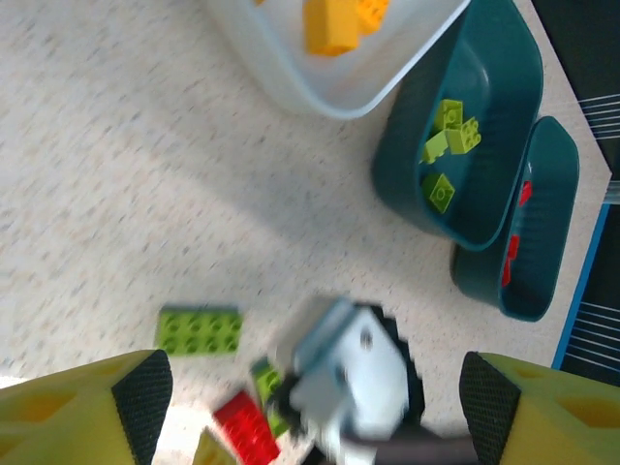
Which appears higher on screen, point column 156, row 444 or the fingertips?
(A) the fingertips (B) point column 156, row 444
(A) the fingertips
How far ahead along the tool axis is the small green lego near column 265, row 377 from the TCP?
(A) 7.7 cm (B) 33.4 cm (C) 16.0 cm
(C) 16.0 cm
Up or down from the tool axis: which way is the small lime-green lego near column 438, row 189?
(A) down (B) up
(A) down
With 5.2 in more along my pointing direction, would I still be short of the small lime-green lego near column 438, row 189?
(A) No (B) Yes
(B) Yes
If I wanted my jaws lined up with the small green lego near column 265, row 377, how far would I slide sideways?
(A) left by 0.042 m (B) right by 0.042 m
(A) left by 0.042 m
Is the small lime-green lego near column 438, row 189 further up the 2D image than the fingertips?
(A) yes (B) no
(A) yes
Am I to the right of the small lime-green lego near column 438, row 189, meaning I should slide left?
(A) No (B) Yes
(A) No
